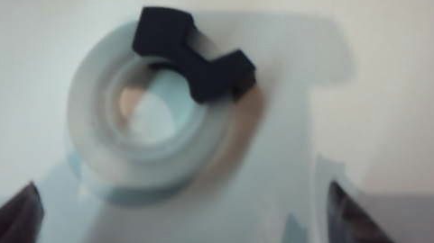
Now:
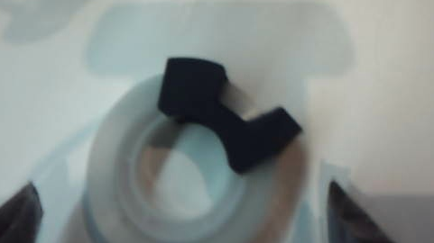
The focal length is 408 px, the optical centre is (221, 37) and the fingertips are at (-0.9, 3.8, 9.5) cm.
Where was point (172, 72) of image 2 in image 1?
[146, 18]
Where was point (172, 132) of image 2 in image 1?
[146, 76]
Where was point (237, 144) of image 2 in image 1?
[199, 79]
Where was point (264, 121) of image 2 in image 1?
[223, 59]
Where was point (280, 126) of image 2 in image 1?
[237, 65]
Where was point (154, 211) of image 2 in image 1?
[125, 139]
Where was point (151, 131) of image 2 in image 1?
[126, 72]
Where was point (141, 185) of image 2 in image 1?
[115, 117]
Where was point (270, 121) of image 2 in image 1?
[228, 59]
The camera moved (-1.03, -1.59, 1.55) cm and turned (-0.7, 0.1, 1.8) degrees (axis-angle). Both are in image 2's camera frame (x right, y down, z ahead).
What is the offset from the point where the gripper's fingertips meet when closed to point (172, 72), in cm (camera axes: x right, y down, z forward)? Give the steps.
Match in image 1: (146, 18)
Lens distortion: small
Without the rotation = (146, 18) rotated by (0.7, -0.1, -1.8) degrees = (145, 15)
Shift in y = 15 − 72 = -57 px
Pixels from centre = 15 − 37 = -22 px
Depth = (focal length × move down − pixels from centre × move ahead) / shift = (408 × (-1.59) − (-22) × 1.55) / (-57) = (-648.72 − (-34.1)) / (-57) = -614.62 / (-57) = 10.8 cm
Right of the camera = (x − centre x) × depth / focal length = (172 − 221) × 10.8 / 408 = -1.3 cm
Down from the camera = (y − centre y) × depth / focal length = (72 − 37) × 10.8 / 408 = 0.9 cm
From the fingertips = (right, down, depth) − fingertips = (-1.3, 0.9, 10.8) − (-0.9, 3.8, 9.5) = (-0.4, -2.9, 1.3) cm
Between the fingers? no
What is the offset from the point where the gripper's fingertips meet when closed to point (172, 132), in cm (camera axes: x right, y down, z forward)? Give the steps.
Match in image 1: (146, 76)
Lens distortion: small
Without the rotation = (146, 76) rotated by (0.7, -0.1, -1.8) degrees = (147, 73)
Shift in y = 73 − 132 = -59 px
Pixels from centre = 73 − 37 = 36 px
Depth = (focal length × move down − pixels from centre × move ahead) / shift = (408 × (-1.59) − 36 × 1.55) / (-59) = (-648.72 − 55.8) / (-59) = -704.52 / (-59) = 11.9 cm
Right of the camera = (x − centre x) × depth / focal length = (172 − 221) × 11.9 / 408 = -1.4 cm
Down from the camera = (y − centre y) × depth / focal length = (132 − 37) × 11.9 / 408 = 2.8 cm
From the fingertips = (right, down, depth) − fingertips = (-1.4, 2.8, 11.9) − (-0.9, 3.8, 9.5) = (-0.5, -1.0, 2.4) cm
Between the fingers? no
